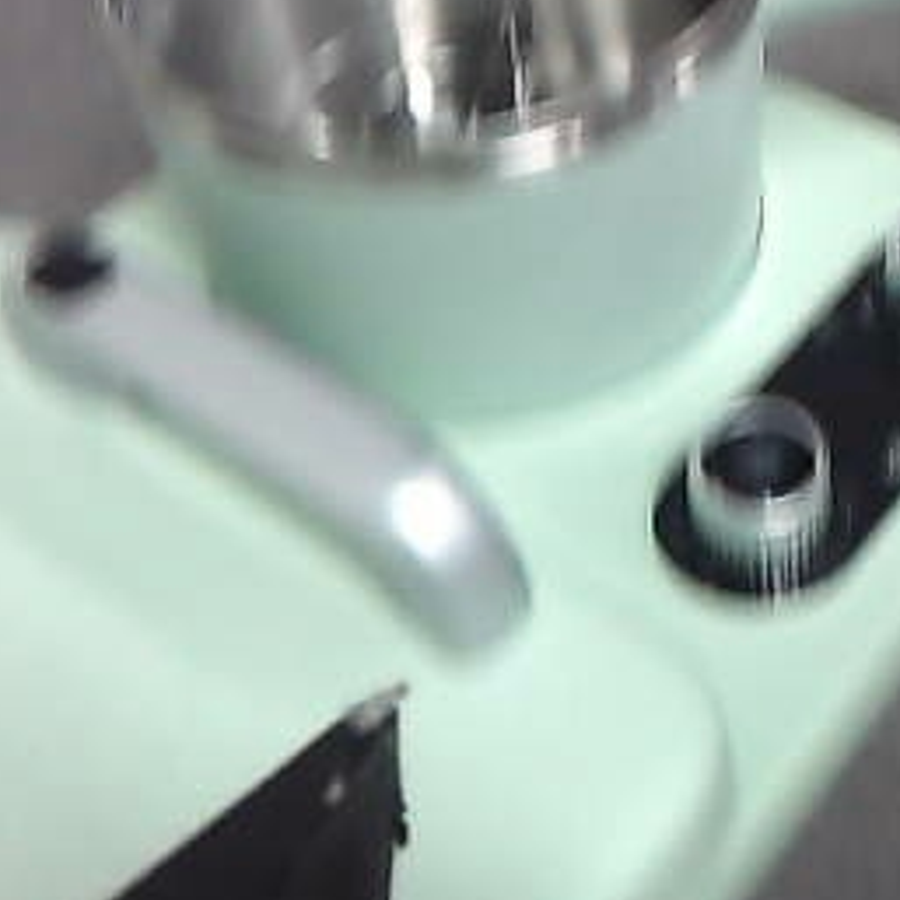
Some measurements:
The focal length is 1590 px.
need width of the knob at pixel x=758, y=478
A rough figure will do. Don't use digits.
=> thirty-two millimetres
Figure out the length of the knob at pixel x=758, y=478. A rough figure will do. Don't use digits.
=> forty-five millimetres
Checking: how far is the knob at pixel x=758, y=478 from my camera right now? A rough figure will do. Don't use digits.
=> three hundred sixty-five millimetres
